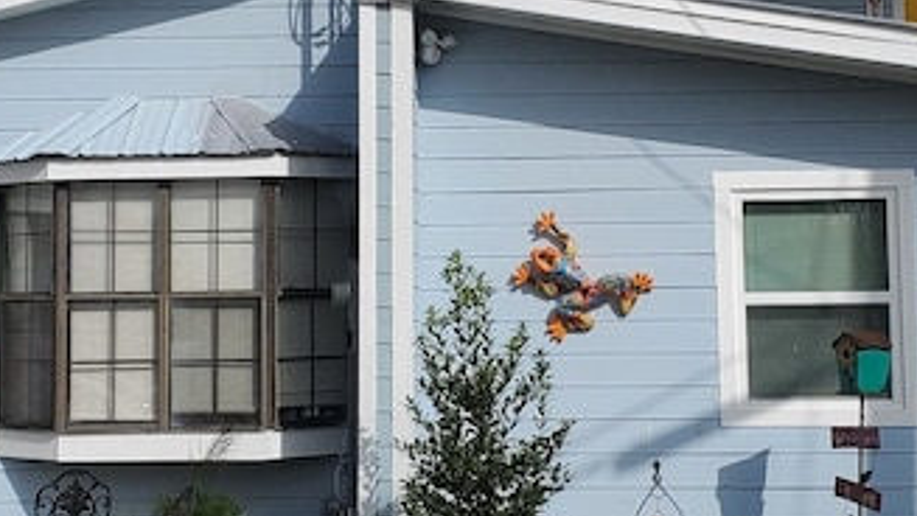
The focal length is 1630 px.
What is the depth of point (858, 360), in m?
8.500
